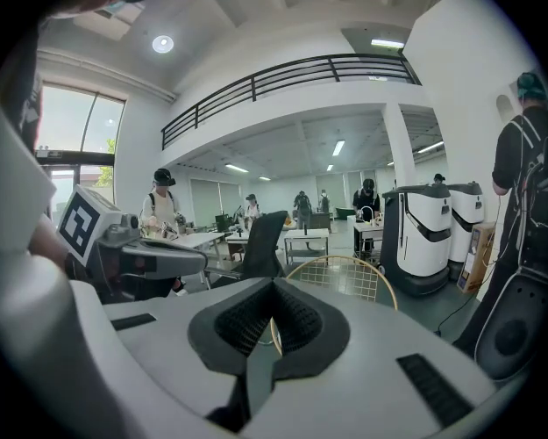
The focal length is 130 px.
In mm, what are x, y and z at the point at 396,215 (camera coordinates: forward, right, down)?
(1114, 1300, -29)

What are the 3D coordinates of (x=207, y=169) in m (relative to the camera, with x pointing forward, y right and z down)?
(4.692, -2.626, -1.972)

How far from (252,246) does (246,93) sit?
2.930 metres

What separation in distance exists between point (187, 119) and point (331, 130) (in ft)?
11.948

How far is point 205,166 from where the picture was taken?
4.391m

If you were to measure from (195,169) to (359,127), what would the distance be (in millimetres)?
5326

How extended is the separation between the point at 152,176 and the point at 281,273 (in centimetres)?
430.1

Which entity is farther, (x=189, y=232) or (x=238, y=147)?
(x=189, y=232)

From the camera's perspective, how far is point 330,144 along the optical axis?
134.44 inches

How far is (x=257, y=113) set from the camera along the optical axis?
71.70 inches

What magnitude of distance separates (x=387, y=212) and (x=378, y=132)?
2.576 meters

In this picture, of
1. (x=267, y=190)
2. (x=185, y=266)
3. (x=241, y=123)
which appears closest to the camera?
(x=185, y=266)

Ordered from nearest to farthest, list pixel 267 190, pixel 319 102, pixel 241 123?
pixel 319 102
pixel 241 123
pixel 267 190

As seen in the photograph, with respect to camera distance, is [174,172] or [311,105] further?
[174,172]

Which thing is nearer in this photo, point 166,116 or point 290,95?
point 290,95

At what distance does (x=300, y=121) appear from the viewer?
2048 mm

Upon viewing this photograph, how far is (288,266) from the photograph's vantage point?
2.131 m

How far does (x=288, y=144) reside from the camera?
3237 mm

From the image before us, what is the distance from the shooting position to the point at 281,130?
2579 millimetres

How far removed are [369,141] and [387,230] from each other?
313.2cm

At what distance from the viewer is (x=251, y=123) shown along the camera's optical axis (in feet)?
6.228

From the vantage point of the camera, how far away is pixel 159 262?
13.4 cm

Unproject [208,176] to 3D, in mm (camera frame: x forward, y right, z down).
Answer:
(4885, -2661, -1707)
